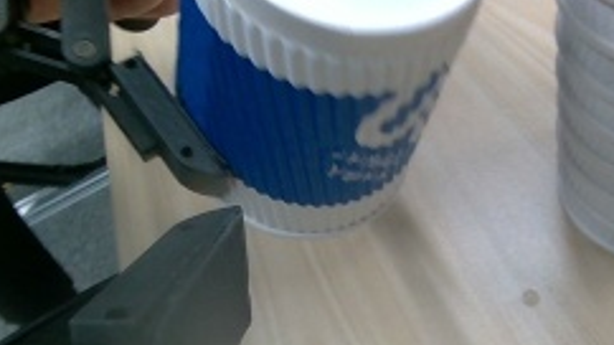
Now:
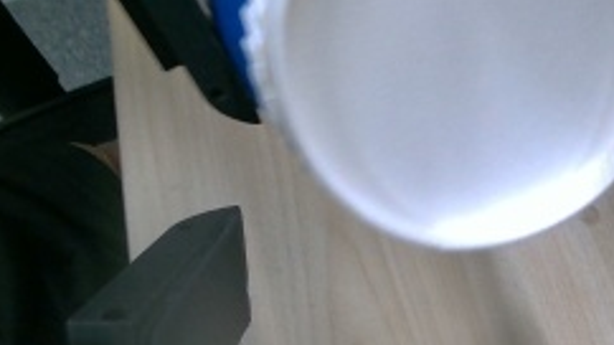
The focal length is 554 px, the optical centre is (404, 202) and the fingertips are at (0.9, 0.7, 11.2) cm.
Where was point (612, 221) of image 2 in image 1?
[550, 299]
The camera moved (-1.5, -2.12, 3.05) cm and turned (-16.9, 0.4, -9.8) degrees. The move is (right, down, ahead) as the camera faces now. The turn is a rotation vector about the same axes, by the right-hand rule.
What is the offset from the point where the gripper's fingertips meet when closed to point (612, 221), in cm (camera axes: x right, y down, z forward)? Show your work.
Match in image 1: (550, 299)
Lens distortion: small
Without the rotation = (550, 299) rotated by (16.9, -0.4, 9.8) degrees = (539, 158)
Disparity in x = 539 − 612 = -73 px
Pixels from centre = 539 − 404 = 135 px
Depth = (focal length × move right − pixels from centre × move ahead) / disparity = (554 × (-1.5) − 135 × 3.05) / (-73) = (-831 − 411.75) / (-73) = -1242.75 / (-73) = 17.0 cm
Right of the camera = (x − centre x) × depth / focal length = (612 − 404) × 17.0 / 554 = 6.4 cm
Down from the camera = (y − centre y) × depth / focal length = (221 − 202) × 17.0 / 554 = 0.6 cm
Offset = (right, down, depth) − fingertips = (6.4, 0.6, 17.0) − (0.9, 0.7, 11.2) = (5.5, -0.1, 5.8) cm
Would the fingertips close on that exact spot? no
